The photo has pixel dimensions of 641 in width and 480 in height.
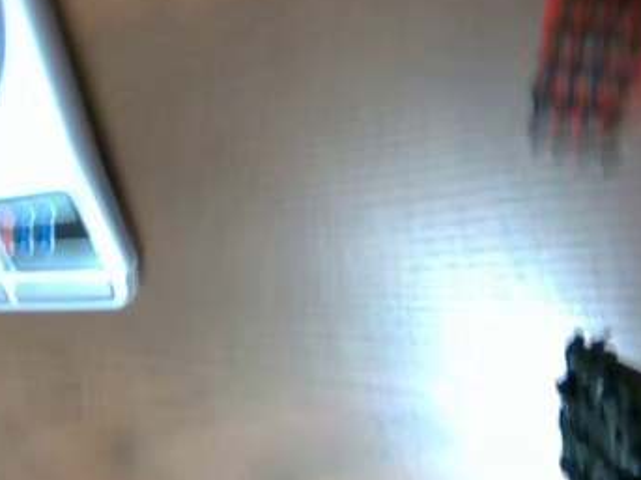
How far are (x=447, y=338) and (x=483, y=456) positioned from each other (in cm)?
5.4

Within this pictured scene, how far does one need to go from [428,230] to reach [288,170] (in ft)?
0.18

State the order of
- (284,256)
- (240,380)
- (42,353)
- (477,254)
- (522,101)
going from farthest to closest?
(42,353)
(240,380)
(284,256)
(477,254)
(522,101)

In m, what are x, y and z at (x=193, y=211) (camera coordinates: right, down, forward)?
(-0.055, -0.012, 0.255)

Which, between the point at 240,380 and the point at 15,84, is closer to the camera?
the point at 15,84

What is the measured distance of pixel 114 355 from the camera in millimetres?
310

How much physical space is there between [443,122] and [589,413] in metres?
0.13

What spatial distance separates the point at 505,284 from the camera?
22.2cm

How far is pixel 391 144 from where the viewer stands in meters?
0.21

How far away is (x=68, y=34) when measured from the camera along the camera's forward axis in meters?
0.24

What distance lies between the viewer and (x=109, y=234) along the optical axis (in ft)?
0.83

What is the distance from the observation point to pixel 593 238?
0.20 metres

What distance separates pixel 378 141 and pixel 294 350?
10.2 cm

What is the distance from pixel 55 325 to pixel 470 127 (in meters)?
0.24

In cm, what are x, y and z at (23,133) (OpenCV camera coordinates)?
(-12.5, -4.5, 23.9)

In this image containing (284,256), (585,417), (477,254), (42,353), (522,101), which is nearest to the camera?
(585,417)

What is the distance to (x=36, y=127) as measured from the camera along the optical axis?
0.772 feet

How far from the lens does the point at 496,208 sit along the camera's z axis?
211mm

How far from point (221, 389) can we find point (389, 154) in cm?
14.7

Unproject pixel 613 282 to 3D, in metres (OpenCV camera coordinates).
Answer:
(0.093, 0.013, 0.209)

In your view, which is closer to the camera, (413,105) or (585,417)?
(585,417)

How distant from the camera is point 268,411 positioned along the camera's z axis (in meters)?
0.29

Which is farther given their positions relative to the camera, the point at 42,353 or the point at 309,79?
the point at 42,353
